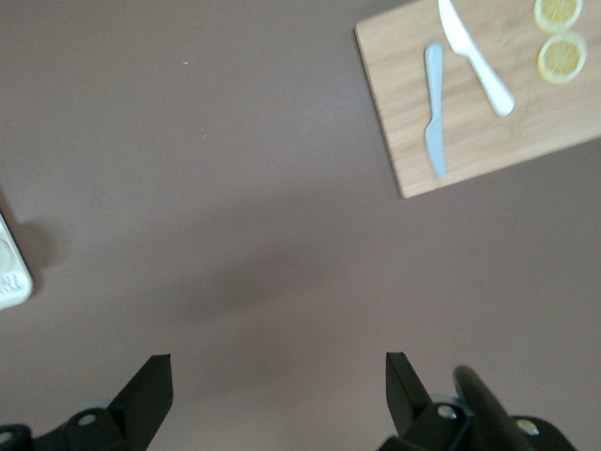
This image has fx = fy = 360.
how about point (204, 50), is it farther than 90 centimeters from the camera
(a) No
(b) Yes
a
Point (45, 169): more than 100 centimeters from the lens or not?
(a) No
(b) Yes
a
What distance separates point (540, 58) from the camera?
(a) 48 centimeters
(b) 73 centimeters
a
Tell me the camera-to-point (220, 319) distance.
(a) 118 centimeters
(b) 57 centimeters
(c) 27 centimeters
b
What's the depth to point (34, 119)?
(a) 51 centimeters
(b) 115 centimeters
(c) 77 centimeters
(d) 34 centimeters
a
